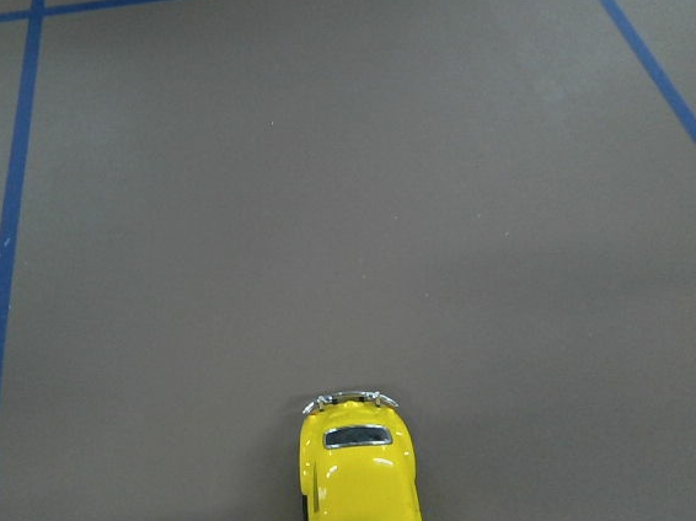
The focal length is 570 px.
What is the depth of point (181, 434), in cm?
25.3
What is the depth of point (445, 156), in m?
0.32
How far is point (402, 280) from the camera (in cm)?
28.6
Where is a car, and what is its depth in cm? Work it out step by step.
Pixel: (360, 505)
Opposite edges: (301, 485), (414, 474)
Size in pixels = √((414 − 301)² + (485 − 474)²) = 114 px
True size ≈ 4.6 cm
Depth = focal length × true size / size in pixels = 570 × 4.6 / 114 = 23.0 cm
